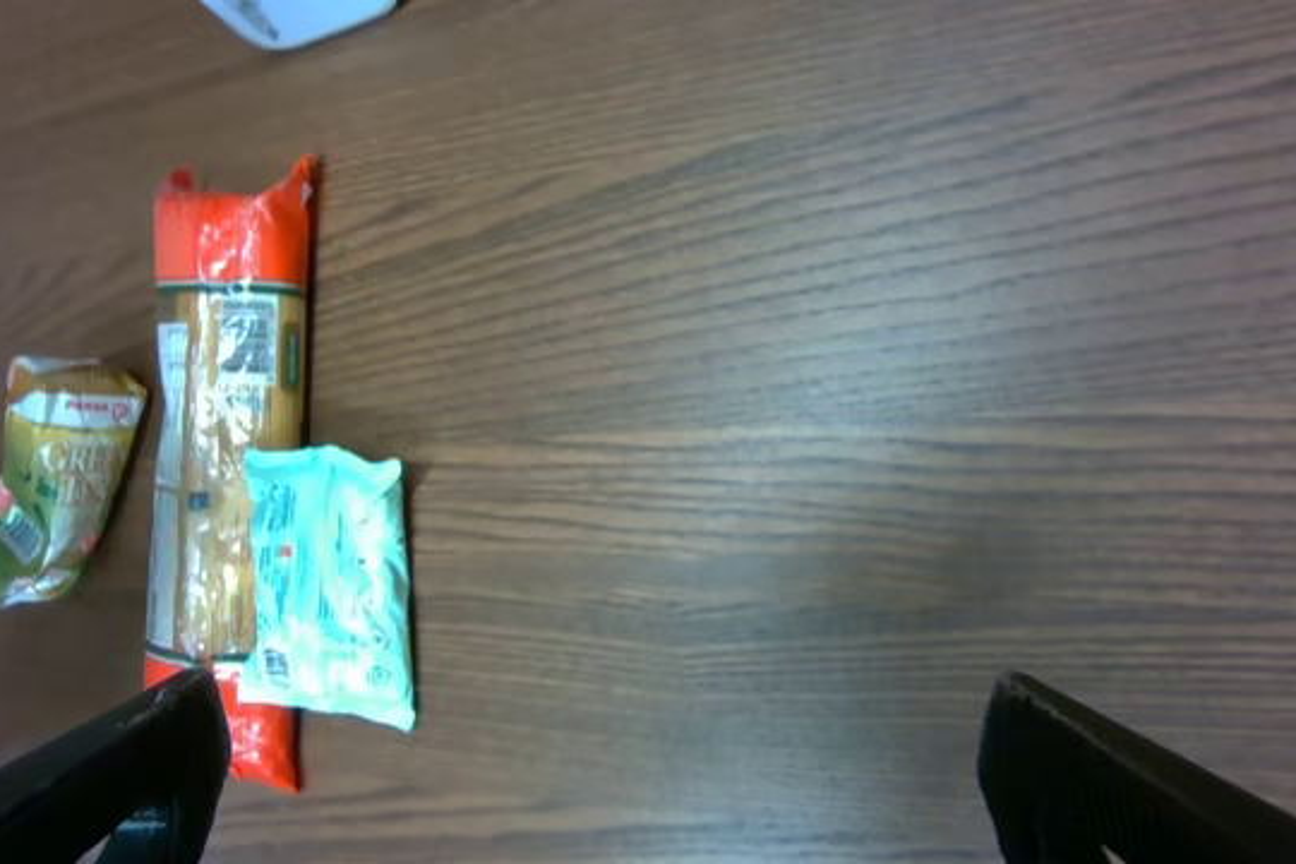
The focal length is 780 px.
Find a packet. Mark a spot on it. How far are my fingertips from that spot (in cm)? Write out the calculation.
Where the fingertips would meet: pixel (598, 714), depth ≈ 9.5 cm
Packet: pixel (75, 399), depth ≈ 39.9 cm
Forward = object depth - fingertip depth = 39.9 - 9.5 = 30.4 cm
Right of the fingertips ≈ -27.1 cm
Down from the fingertips ≈ -5.0 cm
Distance = sqrt(forward^2 + right^2 + down^2) = sqrt(30.4^2 + (-27.1)^2 + (-5.0)^2) = 41.0 cm
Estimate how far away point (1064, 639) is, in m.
0.286
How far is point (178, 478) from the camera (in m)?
0.373
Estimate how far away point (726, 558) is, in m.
0.327
